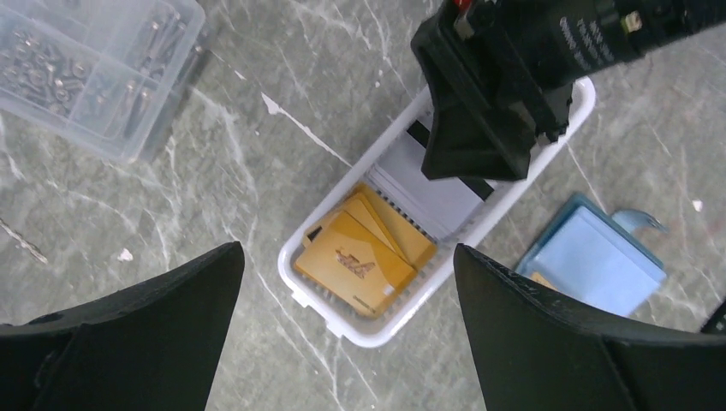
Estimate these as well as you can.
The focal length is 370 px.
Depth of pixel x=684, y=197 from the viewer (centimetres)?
Looks like 32.8 centimetres.
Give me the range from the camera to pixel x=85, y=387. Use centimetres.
It's roughly 6.5 centimetres from the lens.
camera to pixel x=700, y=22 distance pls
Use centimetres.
Approximately 14.4 centimetres.
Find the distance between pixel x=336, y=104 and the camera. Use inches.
I'd estimate 12.5 inches.
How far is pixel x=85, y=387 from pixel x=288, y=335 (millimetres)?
Straight line: 263 millimetres.
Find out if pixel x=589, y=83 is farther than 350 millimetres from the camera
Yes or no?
no
